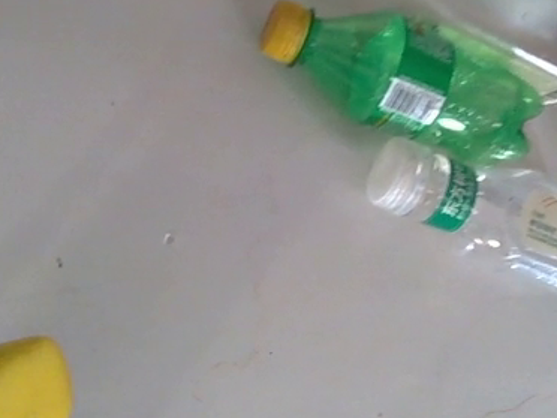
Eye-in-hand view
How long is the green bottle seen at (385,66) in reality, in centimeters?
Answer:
Approximately 15.6 cm.
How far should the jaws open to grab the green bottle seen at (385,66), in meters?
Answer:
Approximately 0.060 m.
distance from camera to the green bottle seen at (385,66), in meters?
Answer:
Approximately 0.292 m.
